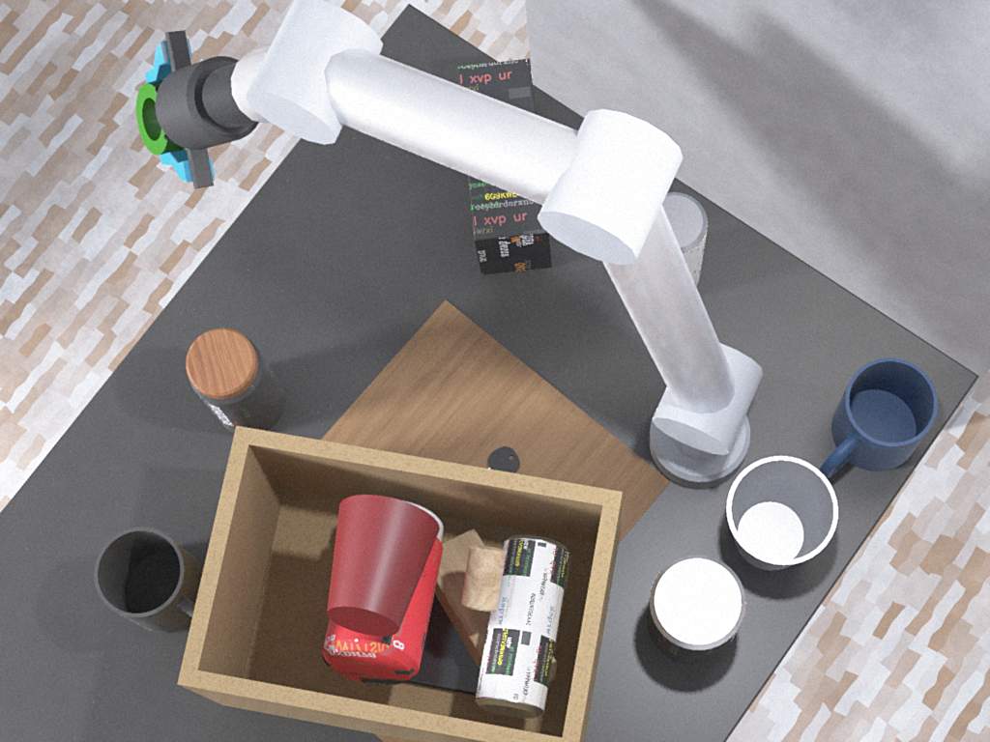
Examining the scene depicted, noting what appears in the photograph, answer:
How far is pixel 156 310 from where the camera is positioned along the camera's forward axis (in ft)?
8.025

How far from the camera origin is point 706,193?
2166 mm

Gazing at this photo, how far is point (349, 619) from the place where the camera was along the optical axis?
4.523ft

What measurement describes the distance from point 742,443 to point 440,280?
0.302m

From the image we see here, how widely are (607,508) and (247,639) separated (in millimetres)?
343

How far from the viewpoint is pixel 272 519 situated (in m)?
1.549

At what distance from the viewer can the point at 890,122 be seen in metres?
1.698

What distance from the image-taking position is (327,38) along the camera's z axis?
114.7 cm

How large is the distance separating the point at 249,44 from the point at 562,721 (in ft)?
4.331

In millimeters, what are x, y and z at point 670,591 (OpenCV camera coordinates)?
(136, 171, 1432)

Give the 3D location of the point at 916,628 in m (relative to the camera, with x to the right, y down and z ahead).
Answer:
(0.518, 0.317, 2.280)

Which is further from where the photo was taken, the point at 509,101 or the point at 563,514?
the point at 509,101

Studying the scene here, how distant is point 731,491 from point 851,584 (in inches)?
35.48

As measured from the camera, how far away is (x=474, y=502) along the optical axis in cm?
147.9

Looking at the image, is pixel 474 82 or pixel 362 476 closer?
pixel 362 476

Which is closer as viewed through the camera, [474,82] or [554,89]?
[474,82]

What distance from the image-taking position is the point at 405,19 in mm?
1694
